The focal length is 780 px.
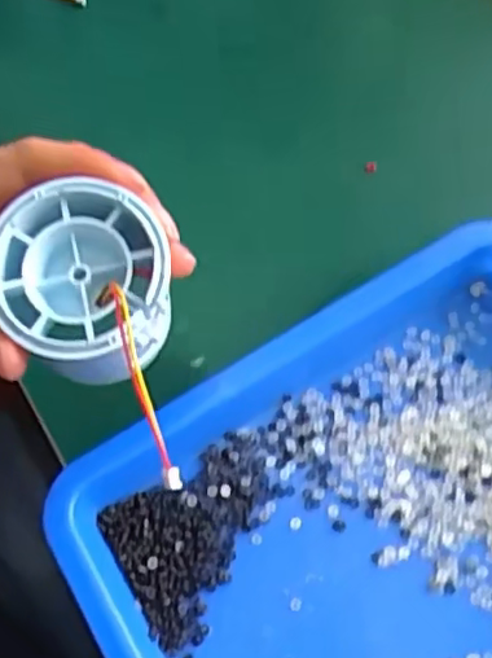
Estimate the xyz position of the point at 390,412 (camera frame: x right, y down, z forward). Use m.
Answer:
(0.056, 0.033, 0.312)

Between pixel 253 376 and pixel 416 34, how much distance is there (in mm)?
244

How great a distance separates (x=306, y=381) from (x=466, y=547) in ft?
0.277

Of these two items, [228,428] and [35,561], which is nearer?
[228,428]

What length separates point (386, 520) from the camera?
29.6cm

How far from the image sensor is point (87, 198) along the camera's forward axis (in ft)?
0.762

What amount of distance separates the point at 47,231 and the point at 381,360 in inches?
6.01

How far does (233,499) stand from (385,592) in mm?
64

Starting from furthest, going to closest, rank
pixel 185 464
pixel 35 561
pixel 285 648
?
pixel 35 561 → pixel 185 464 → pixel 285 648

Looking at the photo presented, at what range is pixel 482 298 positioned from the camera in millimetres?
331

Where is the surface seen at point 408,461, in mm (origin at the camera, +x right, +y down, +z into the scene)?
(61, 51, 303)

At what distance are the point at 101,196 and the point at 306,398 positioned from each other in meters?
0.127

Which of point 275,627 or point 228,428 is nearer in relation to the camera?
point 275,627

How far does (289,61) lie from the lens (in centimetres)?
45.6

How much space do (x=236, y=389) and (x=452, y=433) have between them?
8.4 centimetres

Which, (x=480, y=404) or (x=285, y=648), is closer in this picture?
(x=285, y=648)

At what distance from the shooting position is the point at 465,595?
28.3 cm

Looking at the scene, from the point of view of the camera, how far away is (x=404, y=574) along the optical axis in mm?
286

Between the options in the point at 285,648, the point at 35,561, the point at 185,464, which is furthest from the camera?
the point at 35,561

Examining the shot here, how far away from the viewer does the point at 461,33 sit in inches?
17.12

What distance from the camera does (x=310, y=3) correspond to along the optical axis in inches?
17.66

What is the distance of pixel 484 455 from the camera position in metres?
0.303

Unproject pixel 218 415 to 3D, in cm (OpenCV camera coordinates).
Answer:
(-1.1, 3.4, 30.7)
